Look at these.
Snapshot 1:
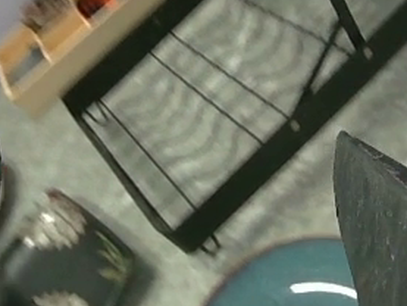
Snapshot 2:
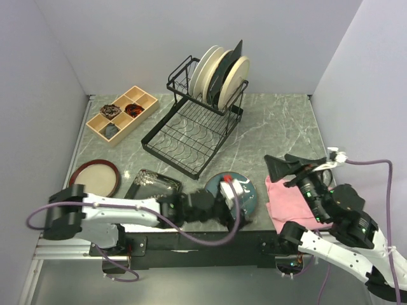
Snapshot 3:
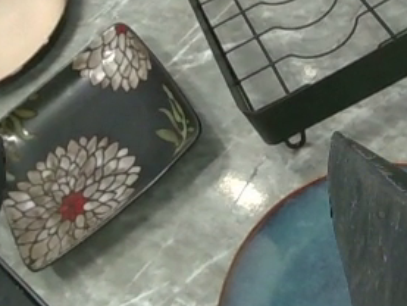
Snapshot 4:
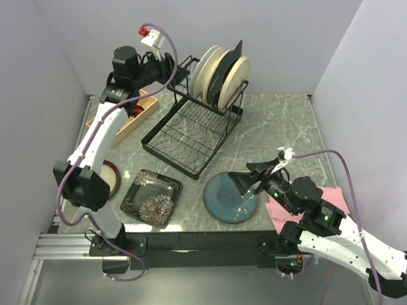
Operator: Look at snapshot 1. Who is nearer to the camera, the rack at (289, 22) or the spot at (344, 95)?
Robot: The spot at (344, 95) is in front.
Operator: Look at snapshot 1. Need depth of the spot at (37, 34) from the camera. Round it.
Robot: About 87 centimetres from the camera.
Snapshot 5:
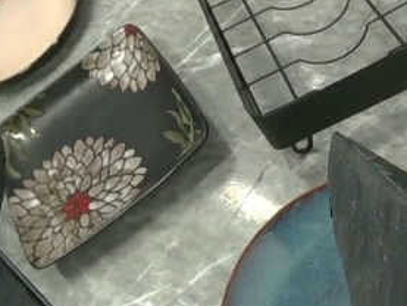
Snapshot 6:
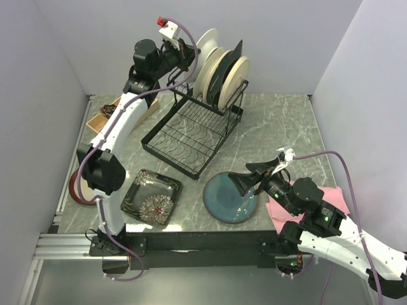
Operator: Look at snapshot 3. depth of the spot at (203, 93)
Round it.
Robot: Its depth is about 53 centimetres.
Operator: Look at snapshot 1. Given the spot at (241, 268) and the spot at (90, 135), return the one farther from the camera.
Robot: The spot at (90, 135), it's more distant.
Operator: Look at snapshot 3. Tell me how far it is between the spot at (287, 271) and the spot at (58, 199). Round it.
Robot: That's roughly 23 centimetres.
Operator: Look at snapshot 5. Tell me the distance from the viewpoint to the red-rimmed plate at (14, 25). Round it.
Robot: I'd estimate 71 centimetres.
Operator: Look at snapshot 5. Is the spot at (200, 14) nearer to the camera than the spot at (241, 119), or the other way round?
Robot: the spot at (241, 119)
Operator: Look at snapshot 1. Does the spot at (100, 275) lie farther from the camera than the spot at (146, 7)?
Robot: No.
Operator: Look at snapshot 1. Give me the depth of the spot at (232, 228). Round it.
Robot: Approximately 57 centimetres.
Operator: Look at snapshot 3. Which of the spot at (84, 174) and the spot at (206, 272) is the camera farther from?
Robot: The spot at (84, 174) is farther.
